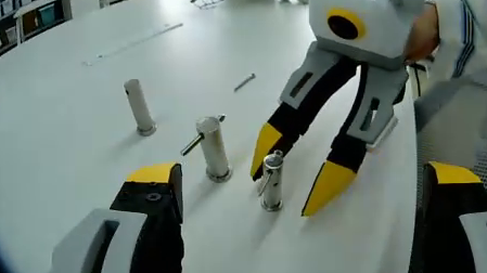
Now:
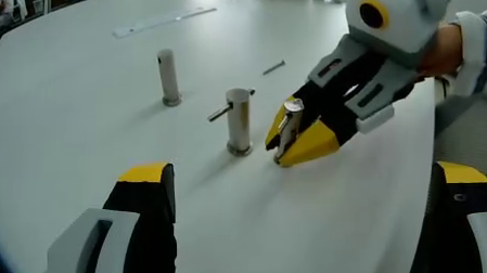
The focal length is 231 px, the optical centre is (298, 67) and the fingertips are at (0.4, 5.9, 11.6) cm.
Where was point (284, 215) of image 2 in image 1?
[276, 238]
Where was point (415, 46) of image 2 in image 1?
[397, 49]
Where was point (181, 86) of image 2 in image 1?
[154, 113]
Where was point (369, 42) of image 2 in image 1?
[342, 51]
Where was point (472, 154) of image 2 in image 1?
[454, 139]
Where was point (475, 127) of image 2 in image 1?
[455, 111]
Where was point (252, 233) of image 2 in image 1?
[247, 260]
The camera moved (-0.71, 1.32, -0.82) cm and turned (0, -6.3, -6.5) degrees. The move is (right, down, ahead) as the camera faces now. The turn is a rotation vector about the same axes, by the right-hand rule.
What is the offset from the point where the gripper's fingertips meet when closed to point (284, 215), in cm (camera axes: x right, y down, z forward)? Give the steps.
In image 1: (276, 238)
Lens distortion: too large to triangulate
Depth ~ 15.4 cm
Right of the camera ~ -1.1 cm
Down from the camera ~ 11.7 cm
Offset = (right, down, depth) - fingertips = (-1.1, 11.7, 15.4) - (0.4, 5.9, 11.6) = (-1.5, 5.8, 3.8) cm
If I closed now, would that point be between the fingertips? no
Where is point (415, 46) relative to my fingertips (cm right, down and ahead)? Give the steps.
In image 1: (397, 49)
Lens distortion: too large to triangulate
Depth ~ 15.5 cm
Right of the camera ~ 8.7 cm
Down from the camera ~ -1.6 cm
Offset = (right, down, depth) - fingertips = (8.7, -1.6, 15.5) - (0.4, 5.9, 11.6) = (8.3, -7.5, 3.9) cm
If I closed now, would that point be between the fingertips? no
